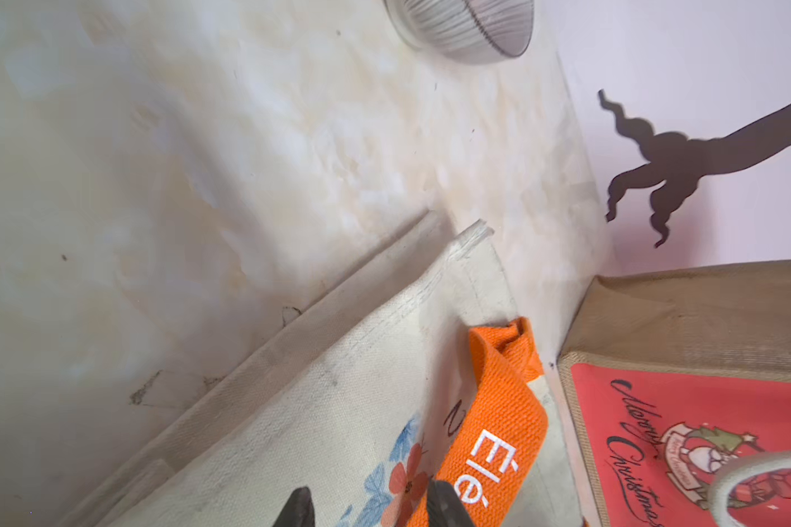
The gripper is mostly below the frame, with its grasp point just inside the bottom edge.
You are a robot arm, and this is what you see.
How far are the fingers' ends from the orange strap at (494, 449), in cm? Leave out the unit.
10.9
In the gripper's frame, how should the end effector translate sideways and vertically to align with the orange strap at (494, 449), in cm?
right: 6.2; down: 5.6
